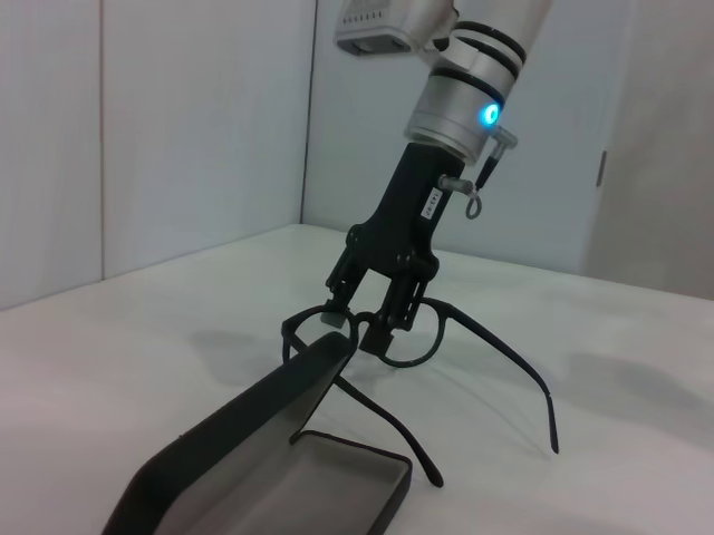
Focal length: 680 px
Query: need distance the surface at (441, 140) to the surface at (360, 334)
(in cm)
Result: 17.9 cm
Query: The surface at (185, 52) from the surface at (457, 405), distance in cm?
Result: 44.4 cm
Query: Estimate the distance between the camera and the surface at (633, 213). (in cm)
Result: 85.6 cm
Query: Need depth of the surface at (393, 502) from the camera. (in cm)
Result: 33.7 cm
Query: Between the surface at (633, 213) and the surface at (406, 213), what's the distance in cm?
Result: 52.0 cm
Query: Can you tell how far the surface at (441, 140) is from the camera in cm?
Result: 43.3 cm
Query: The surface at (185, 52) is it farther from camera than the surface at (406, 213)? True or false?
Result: true
